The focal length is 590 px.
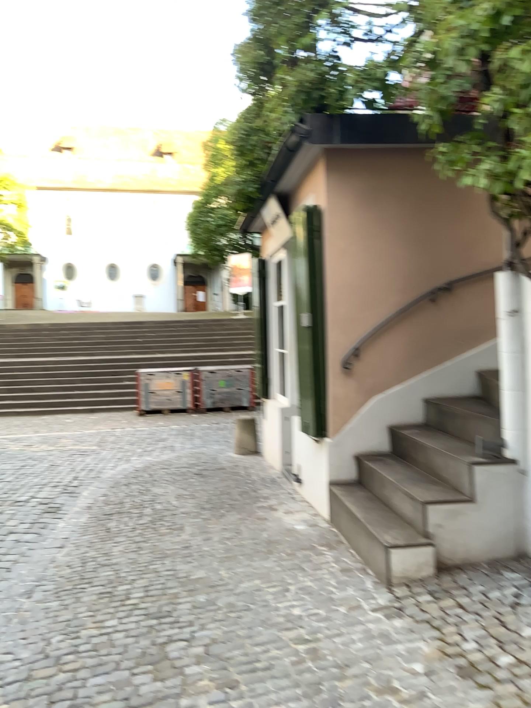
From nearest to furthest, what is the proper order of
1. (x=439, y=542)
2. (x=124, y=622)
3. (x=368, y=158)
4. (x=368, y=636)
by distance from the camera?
(x=368, y=636) < (x=124, y=622) < (x=439, y=542) < (x=368, y=158)

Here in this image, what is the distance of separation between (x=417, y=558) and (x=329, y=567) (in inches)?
23.7

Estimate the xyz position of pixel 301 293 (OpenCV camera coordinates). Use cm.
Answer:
(28, -39, 438)

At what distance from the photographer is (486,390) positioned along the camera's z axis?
13.9 feet

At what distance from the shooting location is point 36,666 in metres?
2.56

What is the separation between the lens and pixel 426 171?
4.28m

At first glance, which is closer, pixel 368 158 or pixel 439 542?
pixel 439 542

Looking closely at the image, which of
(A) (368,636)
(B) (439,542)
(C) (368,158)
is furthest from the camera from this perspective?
(C) (368,158)

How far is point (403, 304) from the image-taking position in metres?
4.27

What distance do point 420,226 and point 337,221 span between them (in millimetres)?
616

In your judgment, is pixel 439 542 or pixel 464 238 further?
pixel 464 238

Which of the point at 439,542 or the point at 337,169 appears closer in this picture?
the point at 439,542

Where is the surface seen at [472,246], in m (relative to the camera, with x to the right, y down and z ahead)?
(1.54, -0.74, 4.36)

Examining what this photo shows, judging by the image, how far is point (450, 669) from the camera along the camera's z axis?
217 cm

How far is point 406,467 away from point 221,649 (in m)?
1.83

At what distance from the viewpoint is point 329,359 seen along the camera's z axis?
13.8ft

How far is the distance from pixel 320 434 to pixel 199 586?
1408 millimetres

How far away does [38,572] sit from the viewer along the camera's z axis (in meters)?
3.69

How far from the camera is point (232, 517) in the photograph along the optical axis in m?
4.48

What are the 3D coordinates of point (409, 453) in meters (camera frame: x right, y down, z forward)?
(0.98, 0.72, 3.97)

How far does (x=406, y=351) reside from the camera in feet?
14.0

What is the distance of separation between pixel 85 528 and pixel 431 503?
2.73 meters

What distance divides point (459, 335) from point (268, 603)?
242 centimetres
